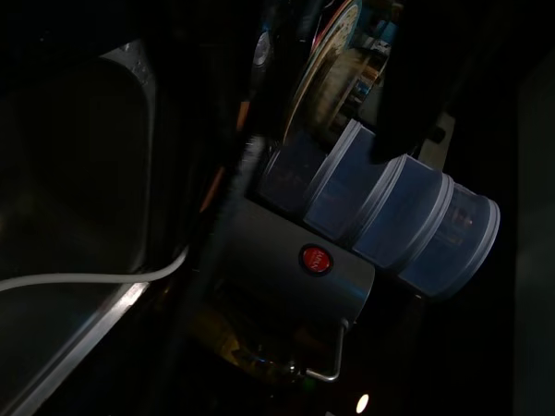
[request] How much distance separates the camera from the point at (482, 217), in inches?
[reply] 25.3 in
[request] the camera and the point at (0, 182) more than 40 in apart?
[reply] no
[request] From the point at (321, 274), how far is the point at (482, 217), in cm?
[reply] 35.2 cm
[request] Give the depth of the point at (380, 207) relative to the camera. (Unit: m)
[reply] 0.638 m
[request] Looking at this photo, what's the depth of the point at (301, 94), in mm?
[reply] 475 mm
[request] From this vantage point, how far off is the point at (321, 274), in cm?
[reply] 48.0 cm
